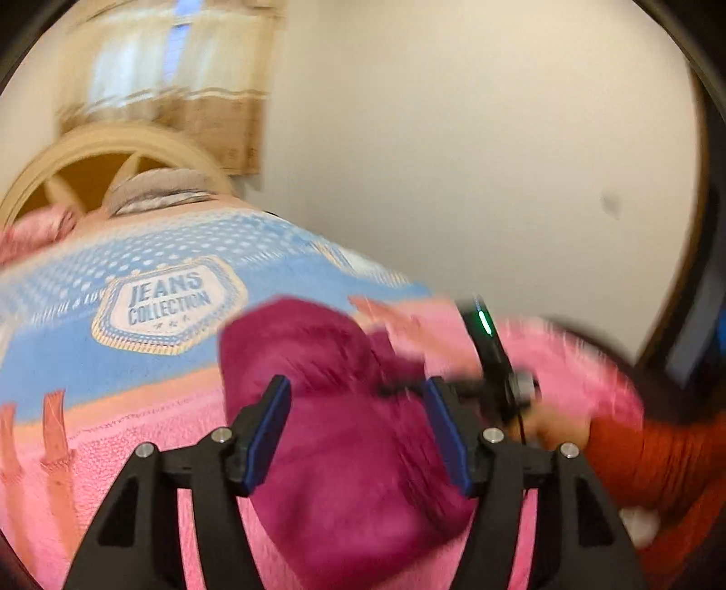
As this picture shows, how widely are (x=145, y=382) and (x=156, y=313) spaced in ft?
0.582

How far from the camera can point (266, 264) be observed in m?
0.686

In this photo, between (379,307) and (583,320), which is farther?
(583,320)

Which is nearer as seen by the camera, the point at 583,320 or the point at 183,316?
the point at 183,316

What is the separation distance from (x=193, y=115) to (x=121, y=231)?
0.920 meters

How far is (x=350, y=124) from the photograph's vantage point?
1528 millimetres

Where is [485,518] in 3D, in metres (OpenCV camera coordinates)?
(0.030, 0.049, 0.046)

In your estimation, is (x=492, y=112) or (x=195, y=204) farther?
(x=195, y=204)

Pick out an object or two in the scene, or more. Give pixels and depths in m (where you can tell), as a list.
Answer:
- jacket (340,430)
- green light (485,323): 0.262 m
- orange sleeve (657,462)

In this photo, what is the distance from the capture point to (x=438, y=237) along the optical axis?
137.8cm

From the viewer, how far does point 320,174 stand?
186.7 centimetres

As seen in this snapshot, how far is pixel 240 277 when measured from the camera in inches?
23.71

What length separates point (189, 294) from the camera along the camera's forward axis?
501 mm

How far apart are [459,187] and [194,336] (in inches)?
50.35

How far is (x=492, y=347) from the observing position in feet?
0.835

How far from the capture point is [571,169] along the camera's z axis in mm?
778

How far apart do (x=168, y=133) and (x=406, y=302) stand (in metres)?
1.572

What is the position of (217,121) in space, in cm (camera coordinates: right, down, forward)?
(-83.2, -112.5, 125.0)
